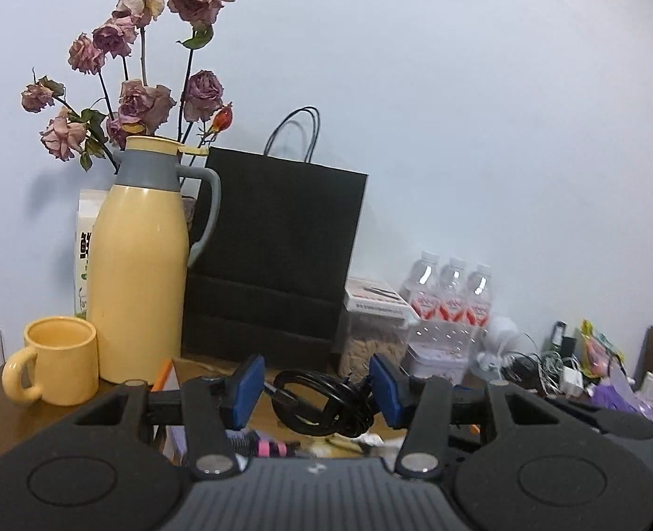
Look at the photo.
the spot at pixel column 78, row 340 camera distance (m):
0.350
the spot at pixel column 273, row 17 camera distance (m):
0.557
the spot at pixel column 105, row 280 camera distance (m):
0.357
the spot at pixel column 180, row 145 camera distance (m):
0.391
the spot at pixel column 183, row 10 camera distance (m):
0.294
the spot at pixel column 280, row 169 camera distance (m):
0.516
